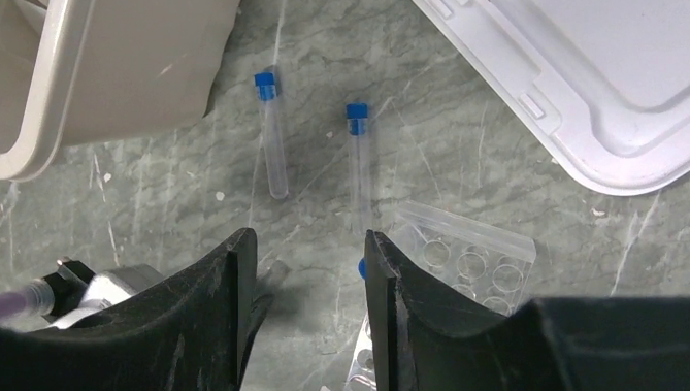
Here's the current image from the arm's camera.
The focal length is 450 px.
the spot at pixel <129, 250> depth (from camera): 0.365 meters
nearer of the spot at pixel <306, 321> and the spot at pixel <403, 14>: the spot at pixel <403, 14>
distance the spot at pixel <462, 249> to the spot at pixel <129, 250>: 0.267 meters
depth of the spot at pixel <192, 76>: 0.280 meters
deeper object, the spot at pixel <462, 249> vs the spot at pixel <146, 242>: the spot at pixel <146, 242>
